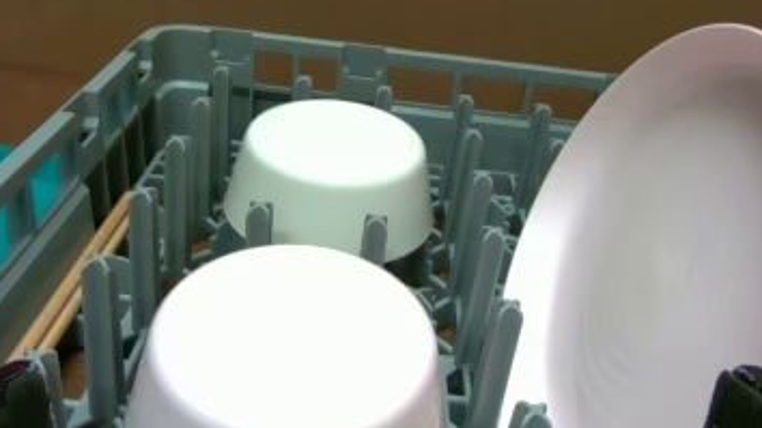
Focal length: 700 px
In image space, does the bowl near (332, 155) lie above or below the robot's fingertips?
above
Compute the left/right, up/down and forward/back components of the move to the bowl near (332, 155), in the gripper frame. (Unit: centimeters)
2.7 centimeters left, then 8.2 centimeters down, then 25.1 centimeters forward
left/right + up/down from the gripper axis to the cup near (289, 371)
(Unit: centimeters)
3.0 centimeters left, then 8.6 centimeters down
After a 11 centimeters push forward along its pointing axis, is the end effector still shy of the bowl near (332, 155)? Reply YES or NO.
YES
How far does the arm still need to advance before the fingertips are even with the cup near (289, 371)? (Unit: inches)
approx. 3.9 inches
